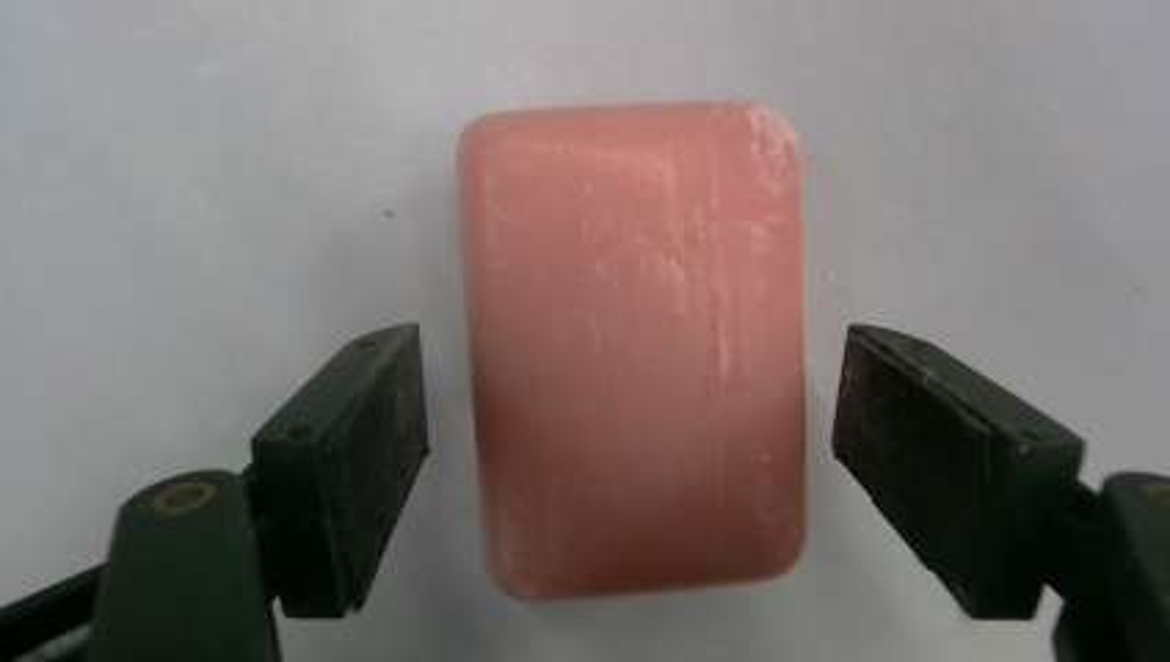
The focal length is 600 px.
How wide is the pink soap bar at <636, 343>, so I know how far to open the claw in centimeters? 5.0 centimetres, roughly.
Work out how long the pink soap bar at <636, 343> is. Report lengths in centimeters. Probably 7.3 centimetres.
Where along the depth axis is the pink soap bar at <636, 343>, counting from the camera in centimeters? I'd estimate 8.9 centimetres.
